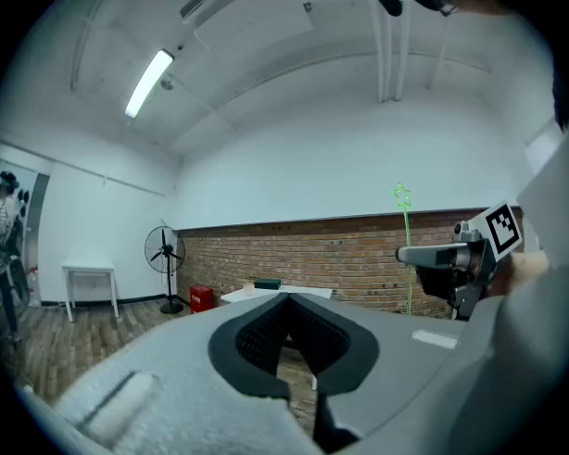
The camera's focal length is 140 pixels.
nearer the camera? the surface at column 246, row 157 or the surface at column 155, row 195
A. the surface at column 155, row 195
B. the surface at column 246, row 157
B. the surface at column 246, row 157
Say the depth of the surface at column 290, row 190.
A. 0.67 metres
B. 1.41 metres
B. 1.41 metres
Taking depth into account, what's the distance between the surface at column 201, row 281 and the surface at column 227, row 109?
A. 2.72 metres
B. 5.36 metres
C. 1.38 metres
A. 2.72 metres
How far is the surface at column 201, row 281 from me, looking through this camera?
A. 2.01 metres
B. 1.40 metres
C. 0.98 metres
A. 2.01 metres
